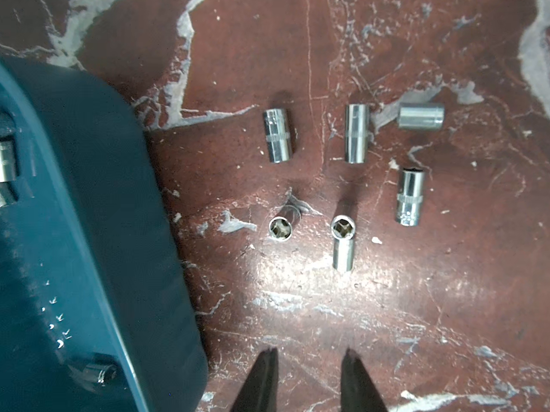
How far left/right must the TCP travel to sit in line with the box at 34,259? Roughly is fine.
0.21 meters left.

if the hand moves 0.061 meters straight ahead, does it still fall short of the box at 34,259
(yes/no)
Yes.

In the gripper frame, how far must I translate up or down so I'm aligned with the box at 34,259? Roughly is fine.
0.05 meters down.

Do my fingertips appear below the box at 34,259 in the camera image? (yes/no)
Yes.

